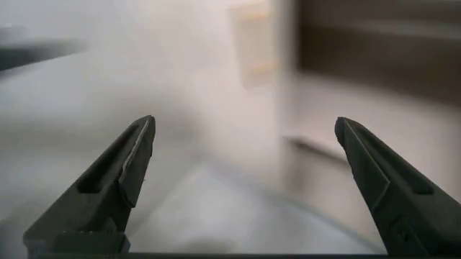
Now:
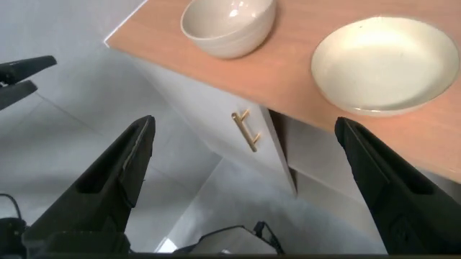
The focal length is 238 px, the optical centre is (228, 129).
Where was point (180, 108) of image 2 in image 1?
[166, 60]
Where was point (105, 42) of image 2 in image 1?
out of view
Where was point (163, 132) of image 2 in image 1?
[141, 90]
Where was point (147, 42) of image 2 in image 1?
out of view
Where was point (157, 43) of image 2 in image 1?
out of view
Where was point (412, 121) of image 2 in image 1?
out of view
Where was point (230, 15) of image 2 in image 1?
out of view
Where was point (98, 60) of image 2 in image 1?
out of view
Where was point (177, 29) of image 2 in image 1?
out of view
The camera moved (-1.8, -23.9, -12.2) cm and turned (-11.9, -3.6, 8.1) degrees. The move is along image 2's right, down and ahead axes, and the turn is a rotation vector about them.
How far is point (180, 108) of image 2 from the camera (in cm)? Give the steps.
In image 1: (166, 60)
Lens distortion: small
With the camera's turn undone = (166, 60) rotated by (11.9, 3.6, -8.1) degrees = (164, 13)
Disparity in y = 13 - 108 = -95 px
Pixels from centre = 13 - 129 = -116 px
Depth = (focal length × move down - pixels from centre × move ahead) / disparity = (238 × (-23.9) - (-116) × (-12.2)) / (-95) = (-5688.2 - 1415.2) / (-95) = -7103.4 / (-95) = 74.8 cm
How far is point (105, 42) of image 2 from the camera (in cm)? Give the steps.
In image 1: out of view, so can't triangulate
Depth ≈ 57.3 cm
